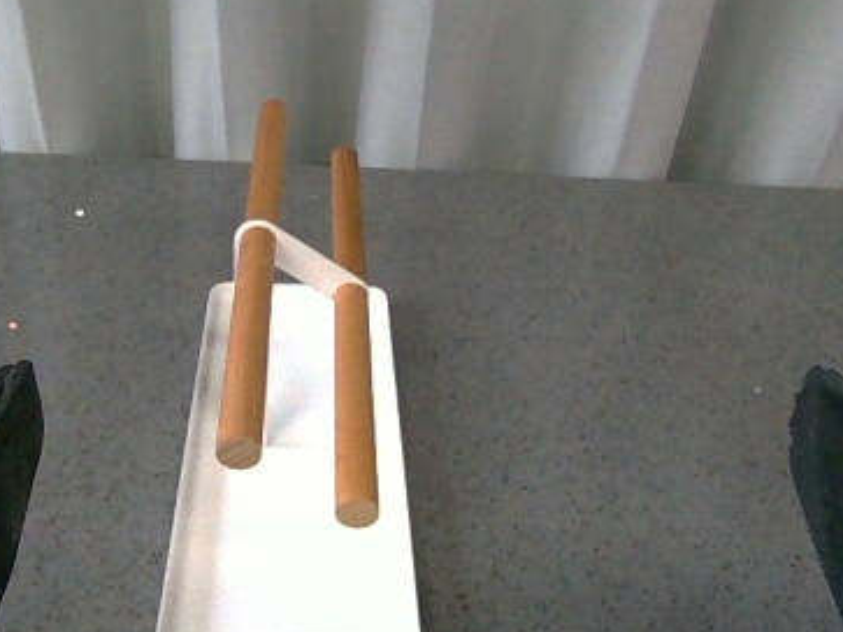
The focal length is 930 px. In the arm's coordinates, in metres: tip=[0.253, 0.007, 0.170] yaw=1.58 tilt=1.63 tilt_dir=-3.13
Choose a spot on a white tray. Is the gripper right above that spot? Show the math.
White tray: at (289, 612)
Going straight down, the gripper lands: below the picture
Gap right in the picture: about -0.015 m
Gap up in the picture: about 0.186 m
Picture right, in the arm's axes = (cos(yaw), sin(yaw)) = (cos(1.58), sin(1.58)) = (-0.009, 1.000)
Picture up, in the arm's axes = (-sin(yaw), cos(yaw)) = (-1.000, -0.009)
Move = gap right * picture right + gap up * picture up = -0.015 * (-0.009, 1.000) + 0.186 * (-1.000, -0.009) = (-0.186, -0.017) m
New position = tip + move = (0.253, 0.007) + (-0.186, -0.017) = (0.067, -0.010) m
Length of the move = sqrt((-0.186)^2 + (-0.017)^2) = 0.187 m
Lined up (within 0.02 m)? 0.187 >= 0.02, so no
